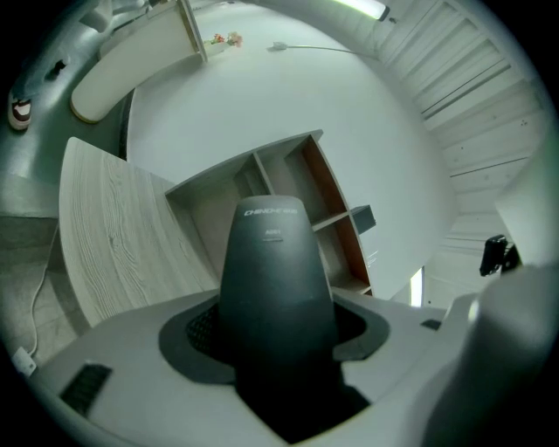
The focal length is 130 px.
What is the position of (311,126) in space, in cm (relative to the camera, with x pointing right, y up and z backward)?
(15.1, 44.9, -51.5)

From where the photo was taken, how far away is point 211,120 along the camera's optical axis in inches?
18.65

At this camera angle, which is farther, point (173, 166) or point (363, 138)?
point (363, 138)

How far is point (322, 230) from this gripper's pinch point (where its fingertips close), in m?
0.429

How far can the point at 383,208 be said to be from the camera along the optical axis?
54.7cm

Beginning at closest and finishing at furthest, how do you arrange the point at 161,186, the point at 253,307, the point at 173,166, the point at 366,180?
the point at 253,307, the point at 161,186, the point at 173,166, the point at 366,180

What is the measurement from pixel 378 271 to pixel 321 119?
0.806 meters

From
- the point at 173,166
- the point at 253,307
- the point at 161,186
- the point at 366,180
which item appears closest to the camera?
the point at 253,307

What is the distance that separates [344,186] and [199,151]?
2.111 ft

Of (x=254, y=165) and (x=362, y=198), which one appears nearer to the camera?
(x=254, y=165)

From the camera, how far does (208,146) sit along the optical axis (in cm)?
47.6

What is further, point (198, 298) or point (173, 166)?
point (173, 166)

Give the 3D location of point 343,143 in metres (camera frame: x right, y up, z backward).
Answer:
(0.307, 0.378, -0.529)

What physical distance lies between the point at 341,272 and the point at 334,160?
49.2cm

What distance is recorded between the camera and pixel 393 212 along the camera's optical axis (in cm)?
55.5

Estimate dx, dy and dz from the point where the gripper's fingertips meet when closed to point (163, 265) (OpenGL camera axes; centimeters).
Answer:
(-28.5, -4.9, -14.0)

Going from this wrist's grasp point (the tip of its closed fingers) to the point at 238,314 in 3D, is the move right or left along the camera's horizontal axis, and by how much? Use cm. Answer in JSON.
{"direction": "left", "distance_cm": 3.3}

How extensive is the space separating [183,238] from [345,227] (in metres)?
0.548

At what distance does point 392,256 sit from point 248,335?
79.7 centimetres

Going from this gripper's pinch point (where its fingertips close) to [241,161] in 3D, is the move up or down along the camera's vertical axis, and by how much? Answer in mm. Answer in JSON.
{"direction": "up", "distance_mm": 249}

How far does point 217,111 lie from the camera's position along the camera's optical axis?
47.6 cm

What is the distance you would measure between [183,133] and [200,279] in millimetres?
638

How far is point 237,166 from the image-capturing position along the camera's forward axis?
1.308ft

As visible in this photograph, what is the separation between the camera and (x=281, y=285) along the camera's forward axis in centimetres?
7.6

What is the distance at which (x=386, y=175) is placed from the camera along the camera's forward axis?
551 millimetres

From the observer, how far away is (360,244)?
39.5 cm

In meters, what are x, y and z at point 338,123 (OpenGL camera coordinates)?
(0.297, 0.498, -0.528)
